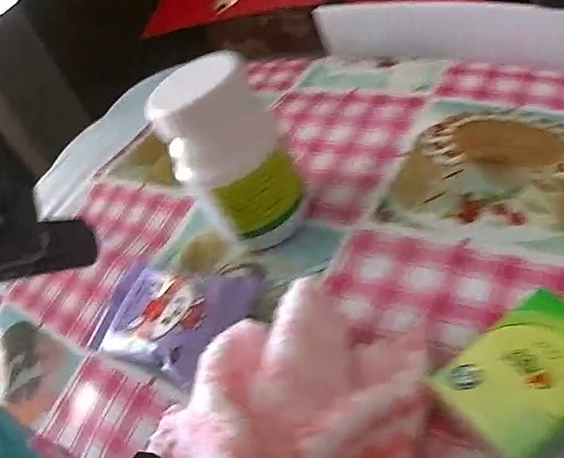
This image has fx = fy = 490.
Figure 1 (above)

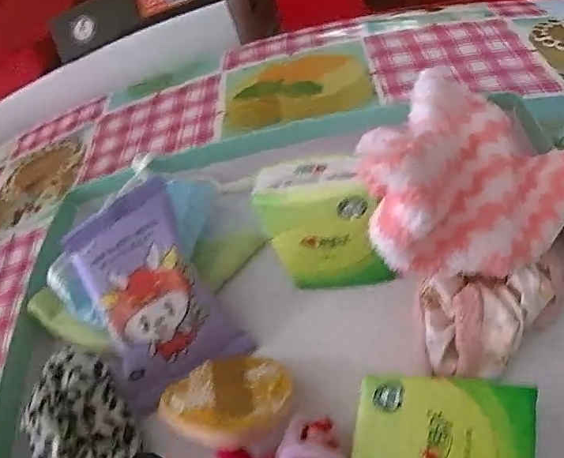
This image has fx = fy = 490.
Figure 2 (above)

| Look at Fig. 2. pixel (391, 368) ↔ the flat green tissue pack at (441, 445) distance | 5 cm |
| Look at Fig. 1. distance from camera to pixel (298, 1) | 47 cm |
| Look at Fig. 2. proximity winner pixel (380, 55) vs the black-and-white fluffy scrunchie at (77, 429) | the black-and-white fluffy scrunchie at (77, 429) |
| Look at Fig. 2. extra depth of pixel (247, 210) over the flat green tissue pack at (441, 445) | 14 cm |
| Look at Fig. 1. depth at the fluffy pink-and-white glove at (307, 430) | 14 cm |
